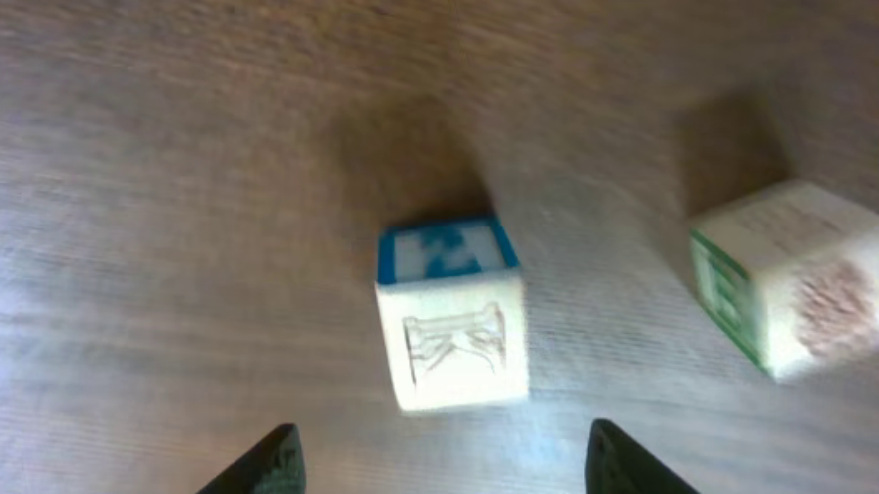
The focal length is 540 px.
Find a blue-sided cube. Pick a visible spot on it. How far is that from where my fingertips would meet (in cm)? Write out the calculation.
Where the fingertips would meet: pixel (444, 451), depth ≈ 9.5 cm
Blue-sided cube: pixel (441, 250), depth ≈ 12.1 cm
Ahead = object depth - fingertip depth = 12.1 - 9.5 = 2.6 cm
Right of the fingertips ≈ -0.1 cm
Down from the fingertips ≈ -3.6 cm
Total distance = √(ahead² + right² + down²) = √(2.6² + (-0.1)² + (-3.6)²) = 4.4 cm
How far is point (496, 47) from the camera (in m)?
0.12
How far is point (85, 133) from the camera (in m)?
0.12
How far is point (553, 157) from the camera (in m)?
0.13
